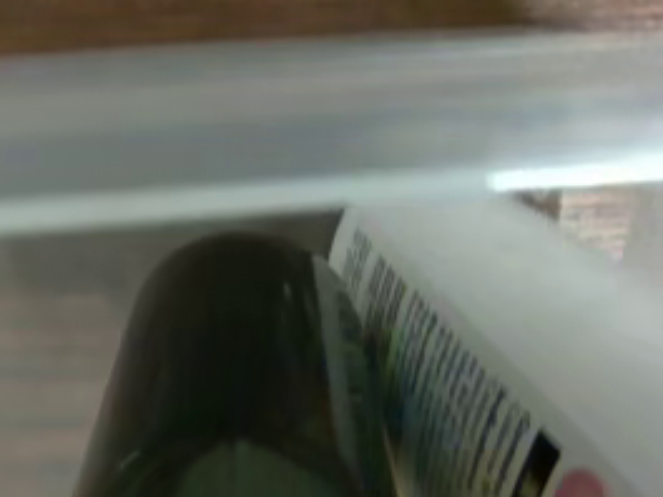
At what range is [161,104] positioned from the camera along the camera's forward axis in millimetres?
132

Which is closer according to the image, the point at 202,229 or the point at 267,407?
the point at 267,407

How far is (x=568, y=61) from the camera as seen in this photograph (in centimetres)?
14.6

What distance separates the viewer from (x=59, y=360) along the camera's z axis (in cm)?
14.5

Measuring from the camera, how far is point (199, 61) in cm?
13.2

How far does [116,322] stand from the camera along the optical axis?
0.14m

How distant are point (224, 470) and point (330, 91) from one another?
0.268ft

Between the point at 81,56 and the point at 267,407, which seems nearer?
the point at 267,407

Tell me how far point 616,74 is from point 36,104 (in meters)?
0.10

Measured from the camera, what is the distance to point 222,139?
0.14 metres

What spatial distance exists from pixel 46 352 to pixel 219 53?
0.06 meters

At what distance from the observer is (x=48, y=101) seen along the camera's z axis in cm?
12.8

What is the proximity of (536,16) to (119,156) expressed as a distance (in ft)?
0.24

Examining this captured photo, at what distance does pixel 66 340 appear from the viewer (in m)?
0.14

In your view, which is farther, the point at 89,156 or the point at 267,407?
the point at 89,156

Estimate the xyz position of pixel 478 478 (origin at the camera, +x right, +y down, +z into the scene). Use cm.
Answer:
(1.4, 2.2, 8.1)

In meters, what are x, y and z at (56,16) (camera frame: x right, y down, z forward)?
(-0.043, -0.036, 0.124)

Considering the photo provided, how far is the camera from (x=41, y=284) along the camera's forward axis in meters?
0.14

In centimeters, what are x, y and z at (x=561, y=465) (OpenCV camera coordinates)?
(1.9, 1.9, 7.3)

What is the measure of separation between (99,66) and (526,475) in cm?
9.0
